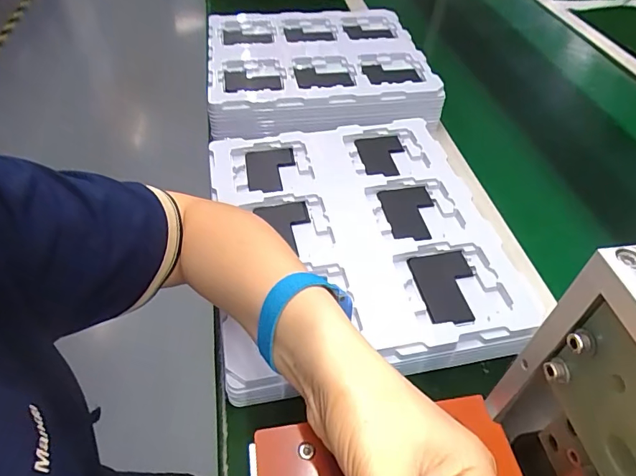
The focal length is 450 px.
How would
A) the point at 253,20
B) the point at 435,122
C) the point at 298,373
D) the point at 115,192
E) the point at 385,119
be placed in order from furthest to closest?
the point at 253,20
the point at 435,122
the point at 385,119
the point at 115,192
the point at 298,373

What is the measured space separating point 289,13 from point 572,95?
0.53 meters

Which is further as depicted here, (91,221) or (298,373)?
(91,221)

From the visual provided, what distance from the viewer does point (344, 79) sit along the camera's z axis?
2.071ft

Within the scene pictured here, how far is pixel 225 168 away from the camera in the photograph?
52.1cm

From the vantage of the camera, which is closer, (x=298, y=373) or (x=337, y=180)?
(x=298, y=373)

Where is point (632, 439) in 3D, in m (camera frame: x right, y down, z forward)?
(0.116, 0.074, 0.165)

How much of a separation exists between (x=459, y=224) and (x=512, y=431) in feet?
0.83

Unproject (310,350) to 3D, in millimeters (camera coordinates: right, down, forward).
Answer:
(-4, 56, 222)

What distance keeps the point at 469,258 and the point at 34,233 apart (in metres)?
0.36

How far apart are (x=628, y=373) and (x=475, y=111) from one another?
77.8cm

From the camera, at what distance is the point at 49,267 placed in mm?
250

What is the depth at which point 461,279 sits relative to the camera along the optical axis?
42.4 centimetres

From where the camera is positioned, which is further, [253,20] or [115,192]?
[253,20]

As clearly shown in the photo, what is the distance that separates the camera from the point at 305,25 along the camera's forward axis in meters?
0.75

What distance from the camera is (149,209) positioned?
1.082 feet

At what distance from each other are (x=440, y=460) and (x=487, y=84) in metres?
0.81

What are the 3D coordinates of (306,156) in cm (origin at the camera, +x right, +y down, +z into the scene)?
(-1.3, -9.7, 53.4)

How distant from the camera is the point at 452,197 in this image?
1.608 feet

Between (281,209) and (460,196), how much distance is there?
194 millimetres

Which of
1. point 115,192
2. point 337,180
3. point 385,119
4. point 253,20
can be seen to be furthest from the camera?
point 253,20

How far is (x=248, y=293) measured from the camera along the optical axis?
11.34 inches

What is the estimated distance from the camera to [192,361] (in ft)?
2.62
